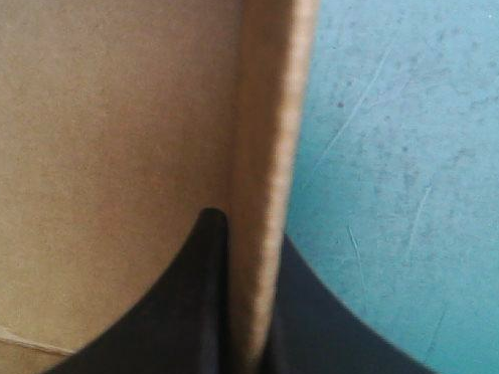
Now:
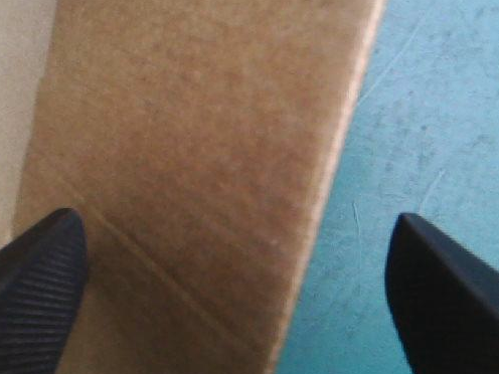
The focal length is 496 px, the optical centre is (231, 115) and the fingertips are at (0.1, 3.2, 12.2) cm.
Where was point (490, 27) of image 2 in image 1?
[453, 48]
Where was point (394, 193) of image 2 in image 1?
[386, 214]
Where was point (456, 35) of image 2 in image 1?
[422, 60]
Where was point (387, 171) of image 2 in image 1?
[376, 194]
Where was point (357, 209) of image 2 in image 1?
[353, 233]
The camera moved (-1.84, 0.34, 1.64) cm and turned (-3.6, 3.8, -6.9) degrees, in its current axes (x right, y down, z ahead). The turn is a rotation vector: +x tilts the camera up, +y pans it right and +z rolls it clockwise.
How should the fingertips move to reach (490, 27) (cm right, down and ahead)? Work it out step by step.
Same point in image 1: (453, 48)
Lens distortion: small
With the camera's turn undone = (453, 48) rotated by (3.6, -3.8, 6.9) degrees = (424, 43)
Shift in x = 424 − 490 = -66 px
Pixels from centre = 424 − 231 = 193 px
Depth = (focal length × move right − pixels from centre × move ahead) / shift = (496 × (-1.84) − 193 × 1.64) / (-66) = (-912.64 − 316.52) / (-66) = -1229.16 / (-66) = 18.6 cm
Right of the camera = (x − centre x) × depth / focal length = (490 − 231) × 18.6 / 496 = 9.7 cm
Down from the camera = (y − centre y) × depth / focal length = (27 − 115) × 18.6 / 496 = -3.3 cm
From the fingertips = (right, down, depth) − fingertips = (9.7, -3.3, 18.6) − (0.1, 3.2, 12.2) = (9.6, -6.5, 6.4) cm
Between the fingers? no
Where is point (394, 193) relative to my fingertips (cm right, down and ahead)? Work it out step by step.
Same point in image 1: (386, 214)
Lens distortion: small
With the camera's turn undone = (386, 214) rotated by (3.6, -3.8, 6.9) degrees = (338, 196)
Shift in x = 338 − 394 = -56 px
Pixels from centre = 338 − 231 = 107 px
Depth = (focal length × move right − pixels from centre × move ahead) / shift = (496 × (-1.84) − 107 × 1.64) / (-56) = (-912.64 − 175.48) / (-56) = -1088.12 / (-56) = 19.4 cm
Right of the camera = (x − centre x) × depth / focal length = (394 − 231) × 19.4 / 496 = 6.4 cm
Down from the camera = (y − centre y) × depth / focal length = (193 − 115) × 19.4 / 496 = 3.1 cm
From the fingertips = (right, down, depth) − fingertips = (6.4, 3.1, 19.4) − (0.1, 3.2, 12.2) = (6.3, -0.1, 7.2) cm
Between the fingers? no
